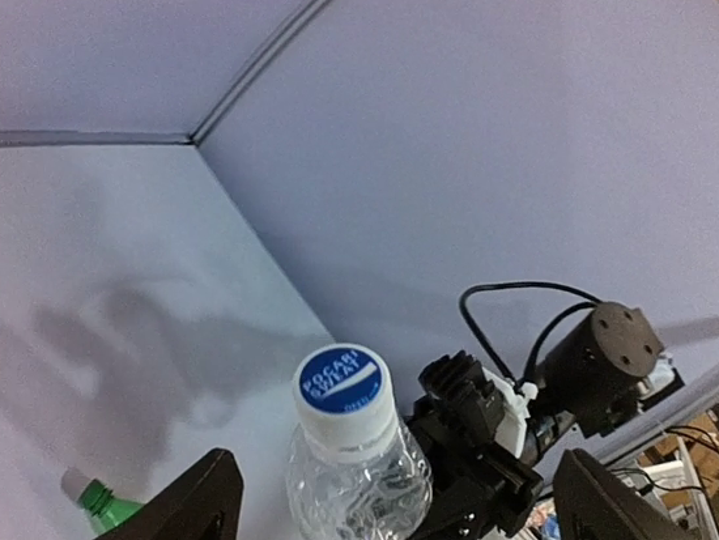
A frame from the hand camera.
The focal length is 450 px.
Which of the white cap at pixel (344, 402) and the green bottle at pixel (106, 510) is closer to the fingertips?
a: the white cap
b: the green bottle
a
Which way to the labelled bottle at pixel (360, 471) from the tool tip, left or right?
a: left
b: right
a
Estimate how much forward motion is left before the fingertips draw even with the labelled bottle at pixel (360, 471).
a: 54mm
b: 13mm
c: 108mm
d: 27mm
d
